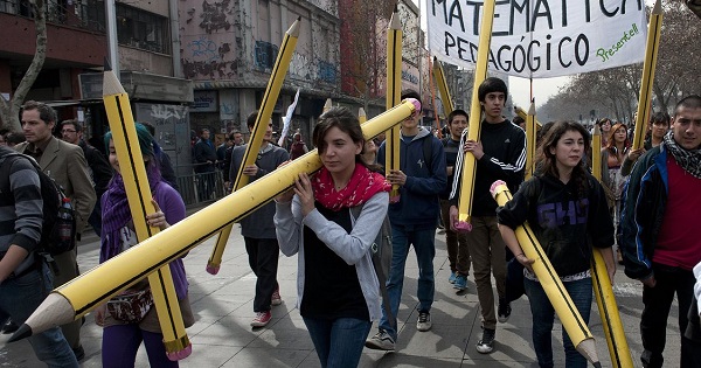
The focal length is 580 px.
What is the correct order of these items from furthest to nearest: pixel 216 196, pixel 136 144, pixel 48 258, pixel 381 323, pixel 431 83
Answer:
pixel 216 196 → pixel 431 83 → pixel 381 323 → pixel 48 258 → pixel 136 144

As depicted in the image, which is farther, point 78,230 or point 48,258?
point 78,230

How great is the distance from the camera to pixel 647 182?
3.32 metres

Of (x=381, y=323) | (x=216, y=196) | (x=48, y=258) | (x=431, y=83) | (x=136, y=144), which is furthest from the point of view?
(x=216, y=196)

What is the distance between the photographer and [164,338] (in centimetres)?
277

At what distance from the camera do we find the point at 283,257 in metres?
8.12

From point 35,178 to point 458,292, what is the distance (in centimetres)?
415

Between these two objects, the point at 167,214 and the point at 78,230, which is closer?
the point at 167,214

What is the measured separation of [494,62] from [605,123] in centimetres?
498

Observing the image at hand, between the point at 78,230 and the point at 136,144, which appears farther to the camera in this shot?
the point at 78,230

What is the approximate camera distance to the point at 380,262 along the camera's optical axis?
286 cm

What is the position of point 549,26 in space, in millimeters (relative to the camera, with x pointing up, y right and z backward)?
(1469, 1855, -5398)

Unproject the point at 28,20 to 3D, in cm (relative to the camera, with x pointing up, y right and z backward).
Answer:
(443, -872, -1570)

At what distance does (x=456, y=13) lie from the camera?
5664 millimetres

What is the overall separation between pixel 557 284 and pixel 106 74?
2.37m

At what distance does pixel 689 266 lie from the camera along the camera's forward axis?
3260 mm

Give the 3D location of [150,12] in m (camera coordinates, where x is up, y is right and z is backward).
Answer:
(6.59, -7.69, -22.23)

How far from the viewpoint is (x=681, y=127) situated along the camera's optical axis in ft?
10.7

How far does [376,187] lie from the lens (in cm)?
273

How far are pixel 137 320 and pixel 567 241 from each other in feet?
7.58

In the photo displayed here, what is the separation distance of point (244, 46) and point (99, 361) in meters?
21.8

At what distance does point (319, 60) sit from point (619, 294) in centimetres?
2807

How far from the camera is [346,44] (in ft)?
114
